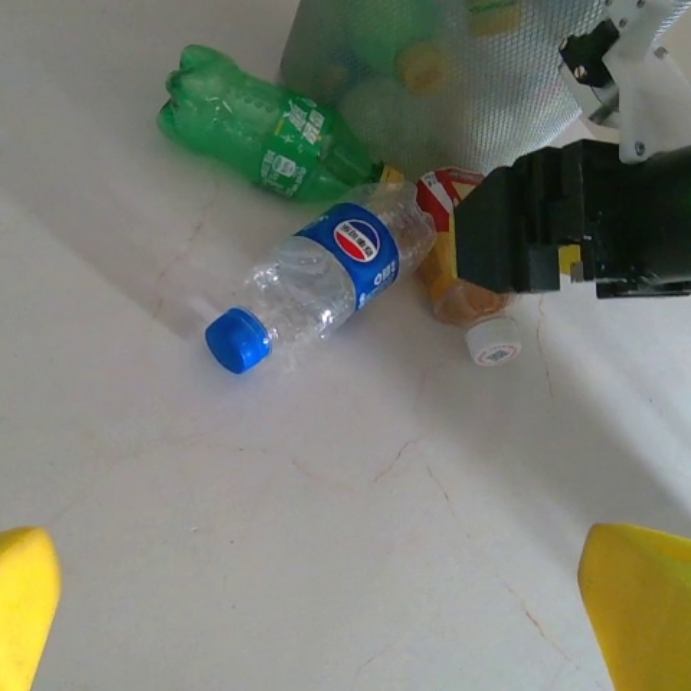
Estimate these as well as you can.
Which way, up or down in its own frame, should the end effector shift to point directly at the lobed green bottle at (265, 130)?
up
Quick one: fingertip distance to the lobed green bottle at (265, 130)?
roughly 0.296 m
